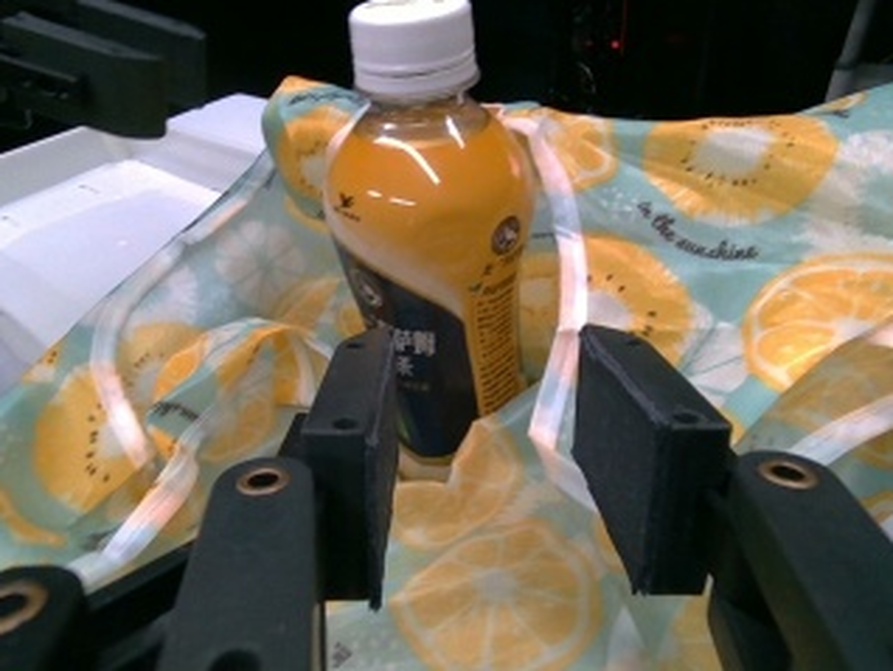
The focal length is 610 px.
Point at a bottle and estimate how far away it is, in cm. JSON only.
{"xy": [428, 197], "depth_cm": 15.3}
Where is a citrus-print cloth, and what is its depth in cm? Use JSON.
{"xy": [770, 242], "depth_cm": 16.1}
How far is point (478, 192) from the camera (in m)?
0.154
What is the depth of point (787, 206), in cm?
16.4
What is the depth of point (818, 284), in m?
0.149
